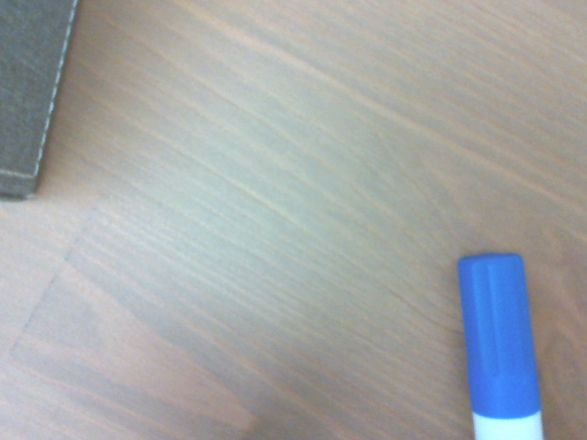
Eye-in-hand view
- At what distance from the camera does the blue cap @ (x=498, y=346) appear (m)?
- About 0.139 metres.
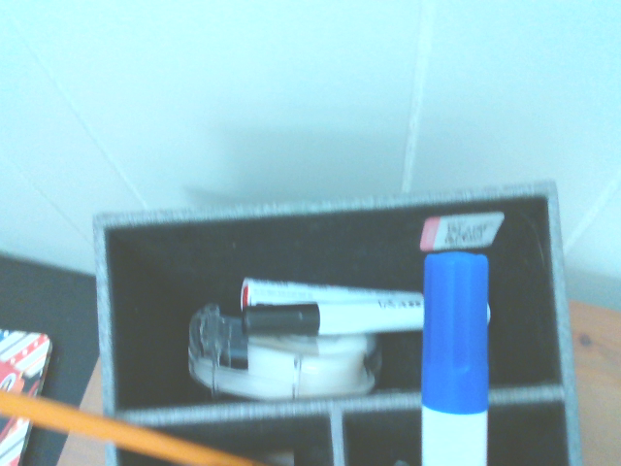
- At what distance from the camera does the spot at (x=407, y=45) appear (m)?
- About 0.211 metres.
